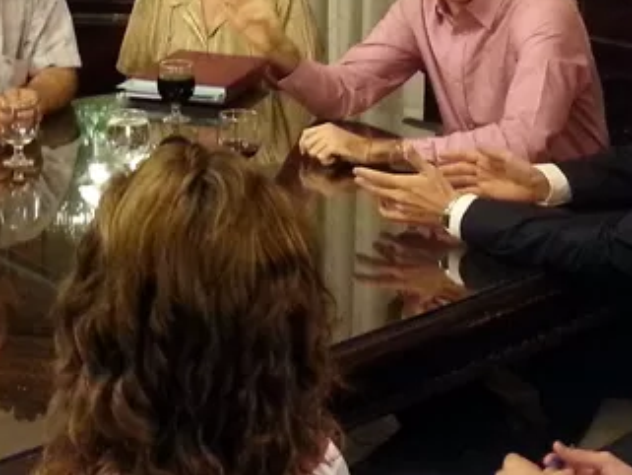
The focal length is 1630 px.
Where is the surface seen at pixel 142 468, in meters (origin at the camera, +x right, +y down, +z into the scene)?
(-0.13, 0.17, 1.21)

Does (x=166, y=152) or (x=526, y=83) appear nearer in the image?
(x=166, y=152)

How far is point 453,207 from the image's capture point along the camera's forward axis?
7.49 ft

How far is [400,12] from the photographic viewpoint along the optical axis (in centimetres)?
313

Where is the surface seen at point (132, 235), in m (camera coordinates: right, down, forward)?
(-0.13, 0.00, 1.20)

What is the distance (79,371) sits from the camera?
1245 millimetres

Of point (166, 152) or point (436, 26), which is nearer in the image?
point (166, 152)

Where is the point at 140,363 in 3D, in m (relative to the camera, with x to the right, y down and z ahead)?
(-0.13, 0.09, 1.20)

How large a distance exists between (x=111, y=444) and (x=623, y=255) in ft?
3.68

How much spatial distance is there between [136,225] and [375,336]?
2.56 ft

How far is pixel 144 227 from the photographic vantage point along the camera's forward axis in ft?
3.92

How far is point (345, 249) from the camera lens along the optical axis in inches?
88.0

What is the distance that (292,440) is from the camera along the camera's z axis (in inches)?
49.4

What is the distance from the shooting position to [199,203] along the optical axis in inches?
47.4

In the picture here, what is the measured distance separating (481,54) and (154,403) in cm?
187

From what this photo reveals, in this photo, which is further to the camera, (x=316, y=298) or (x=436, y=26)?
(x=436, y=26)

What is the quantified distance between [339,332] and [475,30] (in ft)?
3.85

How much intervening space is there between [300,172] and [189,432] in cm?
141

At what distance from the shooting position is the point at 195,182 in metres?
1.21

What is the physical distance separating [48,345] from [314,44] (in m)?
1.74

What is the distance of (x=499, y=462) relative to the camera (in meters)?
2.73
